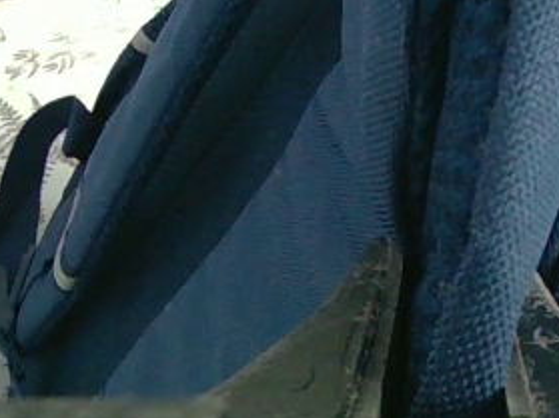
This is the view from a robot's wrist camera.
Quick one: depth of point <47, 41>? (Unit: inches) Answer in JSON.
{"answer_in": 23.5}

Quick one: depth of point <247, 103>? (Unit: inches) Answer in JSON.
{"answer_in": 7.2}

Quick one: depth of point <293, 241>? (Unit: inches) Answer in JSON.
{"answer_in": 5.5}

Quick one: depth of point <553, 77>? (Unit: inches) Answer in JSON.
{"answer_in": 3.5}

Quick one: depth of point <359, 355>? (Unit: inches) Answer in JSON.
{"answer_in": 3.7}

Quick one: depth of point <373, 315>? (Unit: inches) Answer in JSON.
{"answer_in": 4.1}

